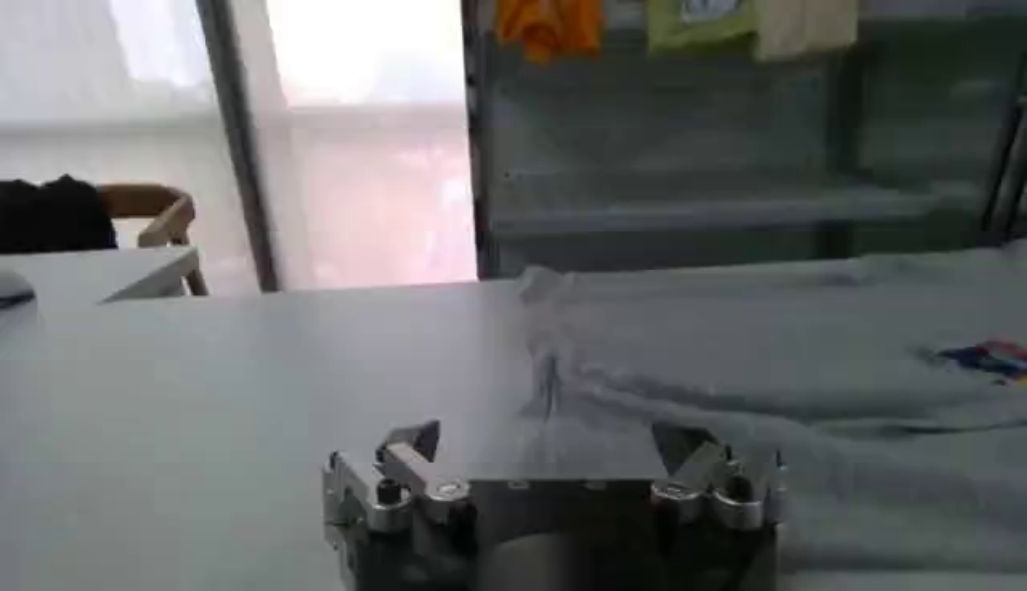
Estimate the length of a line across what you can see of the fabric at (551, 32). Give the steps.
Physical span ≈ 17.7 cm
Edges: (498, 32), (600, 32)
Span in pixels = 600 - 498 = 102 px
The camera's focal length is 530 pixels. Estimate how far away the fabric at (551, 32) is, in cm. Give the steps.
Distance = focal length * physical span / span in pixels = 530 * 17.7 / 102 = 92.0 cm
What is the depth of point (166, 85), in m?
1.498
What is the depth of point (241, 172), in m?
1.559
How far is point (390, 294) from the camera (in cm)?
48.9
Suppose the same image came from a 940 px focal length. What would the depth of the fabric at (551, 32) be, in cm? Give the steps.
Distance = focal length * physical span / span in pixels = 940 * 17.7 / 102 = 163.1 cm
